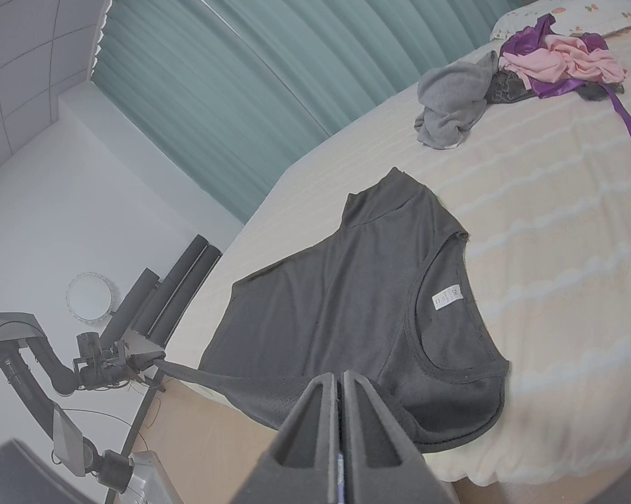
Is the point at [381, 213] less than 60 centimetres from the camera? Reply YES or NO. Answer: YES.
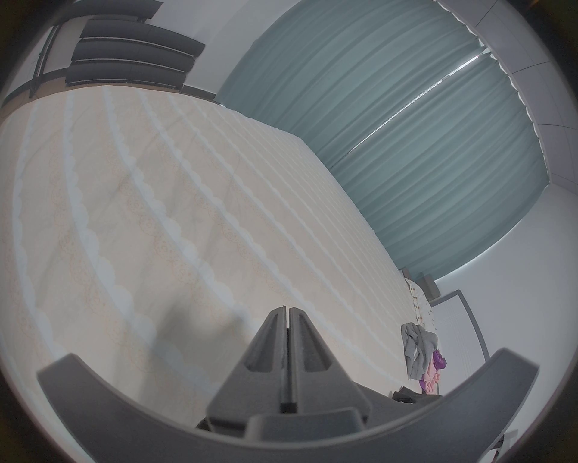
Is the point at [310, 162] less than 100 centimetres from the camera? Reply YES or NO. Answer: YES.
